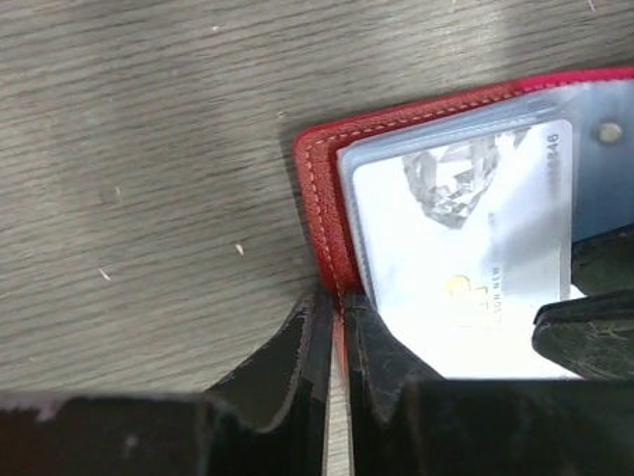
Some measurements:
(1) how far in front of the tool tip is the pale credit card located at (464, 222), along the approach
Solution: Approximately 0.4 inches.
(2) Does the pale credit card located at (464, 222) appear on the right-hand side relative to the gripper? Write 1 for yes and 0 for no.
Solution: 1
